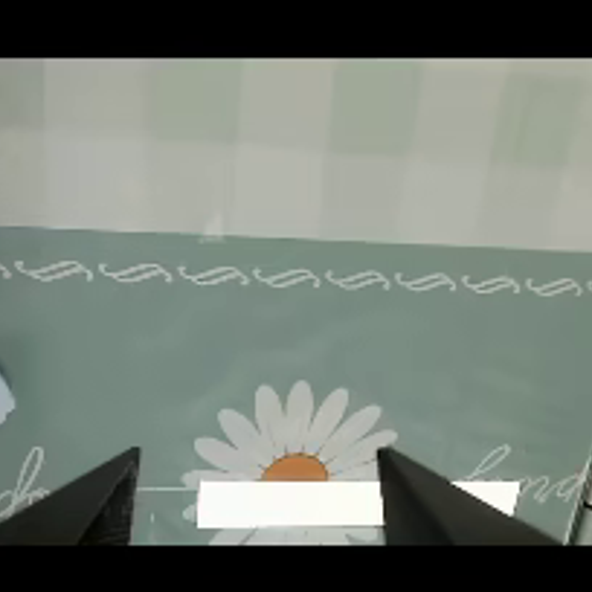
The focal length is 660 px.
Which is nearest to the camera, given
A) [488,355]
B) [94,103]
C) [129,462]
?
[129,462]

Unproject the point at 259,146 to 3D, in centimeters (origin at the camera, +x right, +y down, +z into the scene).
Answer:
(-1.6, -6.7, 30.1)

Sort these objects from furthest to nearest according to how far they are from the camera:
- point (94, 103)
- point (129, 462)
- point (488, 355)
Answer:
point (488, 355)
point (94, 103)
point (129, 462)

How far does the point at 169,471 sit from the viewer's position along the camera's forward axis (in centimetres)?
33.7

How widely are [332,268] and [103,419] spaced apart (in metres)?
0.135

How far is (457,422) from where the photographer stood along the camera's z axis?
14.50 inches

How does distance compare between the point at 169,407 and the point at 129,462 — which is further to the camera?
the point at 169,407

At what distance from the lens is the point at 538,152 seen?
33.4 centimetres

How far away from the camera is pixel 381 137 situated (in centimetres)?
31.3

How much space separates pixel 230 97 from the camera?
0.958 ft

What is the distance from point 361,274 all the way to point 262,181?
0.222 ft

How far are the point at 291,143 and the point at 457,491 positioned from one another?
0.189 meters

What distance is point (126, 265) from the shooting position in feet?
0.989

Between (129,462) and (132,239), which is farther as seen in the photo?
(132,239)

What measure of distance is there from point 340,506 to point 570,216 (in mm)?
194

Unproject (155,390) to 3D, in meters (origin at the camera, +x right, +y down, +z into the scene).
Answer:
(-0.069, 0.046, 0.323)

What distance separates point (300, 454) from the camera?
0.353 meters

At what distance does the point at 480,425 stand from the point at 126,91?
0.251m

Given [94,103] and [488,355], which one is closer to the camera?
[94,103]

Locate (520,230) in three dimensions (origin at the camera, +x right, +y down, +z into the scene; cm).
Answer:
(11.2, -3.2, 34.4)

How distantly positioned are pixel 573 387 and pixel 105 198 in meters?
0.268

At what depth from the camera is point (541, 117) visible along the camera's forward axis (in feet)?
1.080

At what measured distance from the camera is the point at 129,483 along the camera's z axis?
0.175 m
